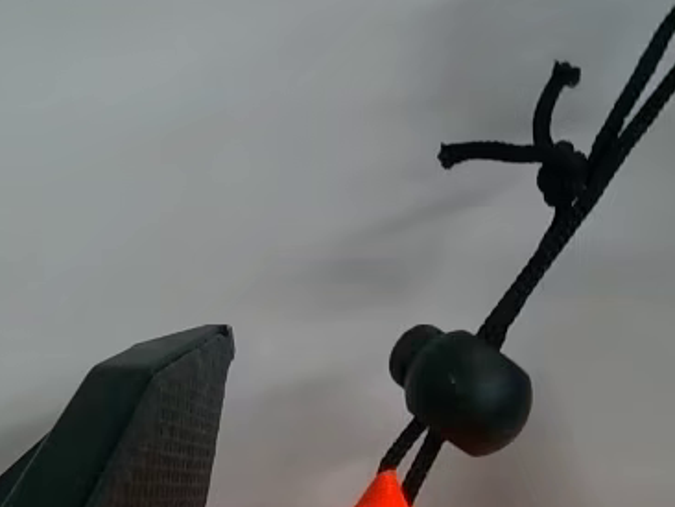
**Question:** Order pixel 452,378 and pixel 137,437 by distance to the camera: which is closest?
[1] pixel 452,378
[2] pixel 137,437
**Answer:** [2] pixel 137,437

**Question:** Quick one: pixel 487,358 nearer the lens than pixel 402,183?
[1] No
[2] Yes
**Answer:** [2] Yes

**Question:** Now find how far pixel 452,378 is from pixel 207,419.
[1] 3.4 centimeters
[2] 2.4 centimeters
**Answer:** [1] 3.4 centimeters

